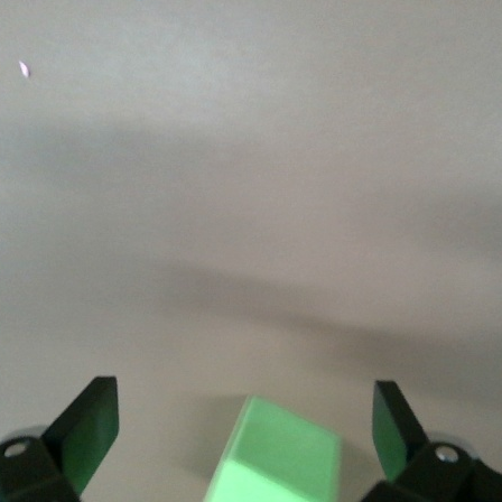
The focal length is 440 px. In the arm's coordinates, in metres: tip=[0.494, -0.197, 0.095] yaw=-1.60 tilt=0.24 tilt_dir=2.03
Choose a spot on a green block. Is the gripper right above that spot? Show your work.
Green block: pixel (281, 457)
Going straight down, the gripper lands at: (291, 308)
Error right in the picture ~ 0.000 m
Error up in the picture ~ -0.072 m
Picture right, in the arm's axes = (cos(yaw), sin(yaw)) = (cos(-1.60), sin(-1.60)) = (-0.029, -1.000)
Picture up, in the arm's axes = (-sin(yaw), cos(yaw)) = (1.000, -0.029)
Move = error right * picture right + error up * picture up = 0.000 * (-0.029, -1.000) + (-0.072) * (1.000, -0.029) = (-0.072, 0.002) m
Goal = tip + move = (0.494, -0.197) + (-0.072, 0.002) = (0.422, -0.195) m
Distance to move = sqrt((-0.072)**2 + 0.002**2) = 0.072 m
Lined up (within 0.02 m)? 0.072 >= 0.02, so no
